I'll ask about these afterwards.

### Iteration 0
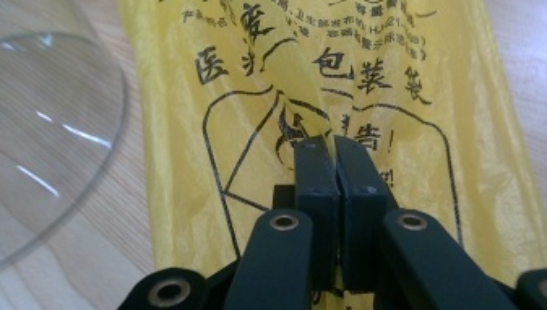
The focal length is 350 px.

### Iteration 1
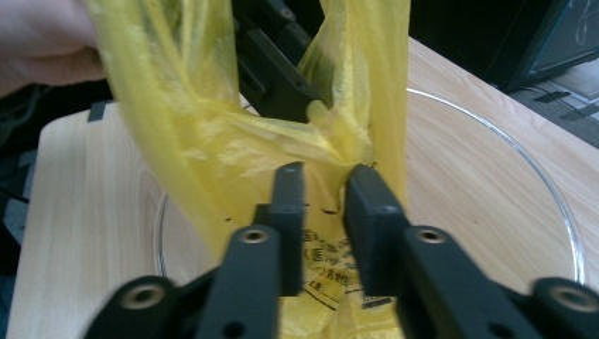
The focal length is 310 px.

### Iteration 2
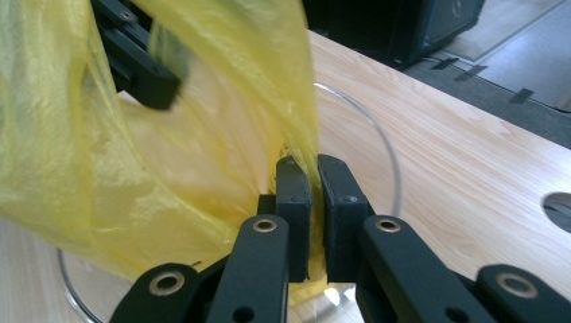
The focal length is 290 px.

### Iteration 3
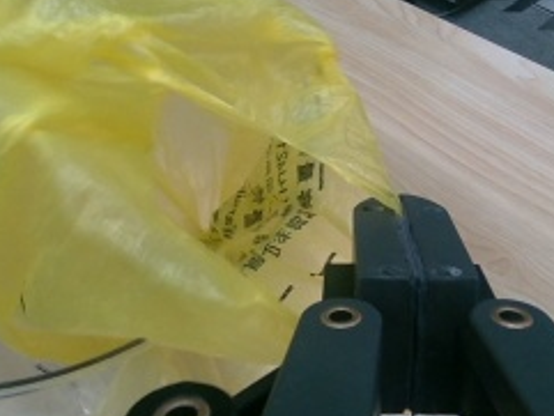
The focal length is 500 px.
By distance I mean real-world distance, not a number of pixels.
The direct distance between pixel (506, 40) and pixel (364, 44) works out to 121.3 centimetres.
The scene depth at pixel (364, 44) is 44.4 centimetres.
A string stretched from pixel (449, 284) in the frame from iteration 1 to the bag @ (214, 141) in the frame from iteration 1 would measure 9.1 centimetres.
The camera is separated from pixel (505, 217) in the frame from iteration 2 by 28.1 centimetres.
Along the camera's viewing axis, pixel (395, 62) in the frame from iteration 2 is 148.7 centimetres out.
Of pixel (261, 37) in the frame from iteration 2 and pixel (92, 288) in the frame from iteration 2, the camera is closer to pixel (261, 37) in the frame from iteration 2.
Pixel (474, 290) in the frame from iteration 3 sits 7.8 centimetres from the camera.
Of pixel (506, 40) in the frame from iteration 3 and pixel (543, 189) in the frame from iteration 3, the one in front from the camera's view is pixel (543, 189) in the frame from iteration 3.
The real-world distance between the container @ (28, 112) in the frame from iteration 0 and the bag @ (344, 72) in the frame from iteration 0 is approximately 15.8 centimetres.
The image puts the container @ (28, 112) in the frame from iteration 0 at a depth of 18.4 centimetres.
